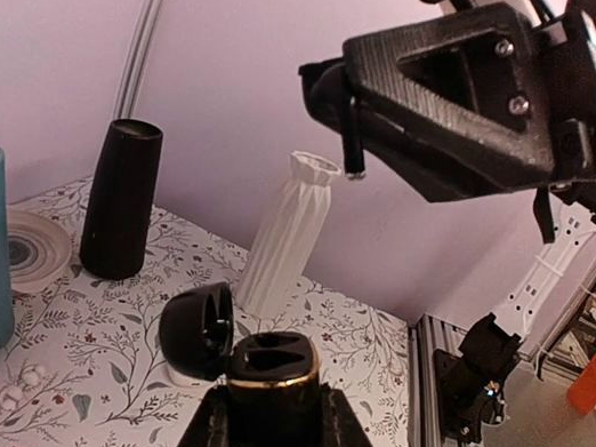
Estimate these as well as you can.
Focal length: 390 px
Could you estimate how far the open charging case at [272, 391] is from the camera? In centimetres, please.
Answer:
From the lens, the open charging case at [272, 391] is about 7.5 cm away.
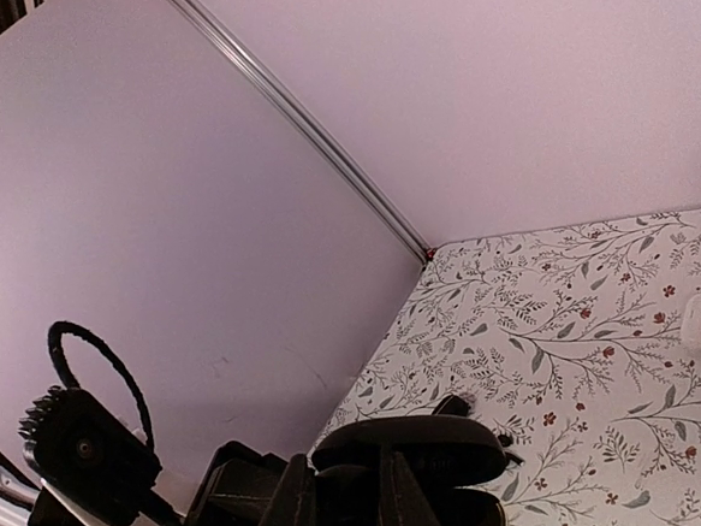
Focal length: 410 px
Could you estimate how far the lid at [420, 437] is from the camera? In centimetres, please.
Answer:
From the lens, the lid at [420, 437] is about 9.6 cm away.
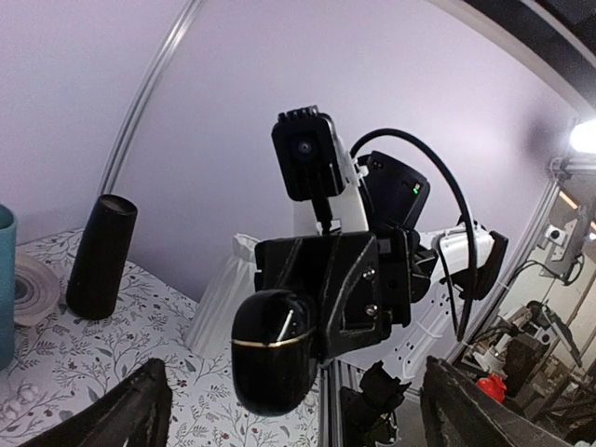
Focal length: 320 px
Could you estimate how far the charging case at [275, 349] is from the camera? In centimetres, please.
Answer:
From the lens, the charging case at [275, 349] is about 8.8 cm away.
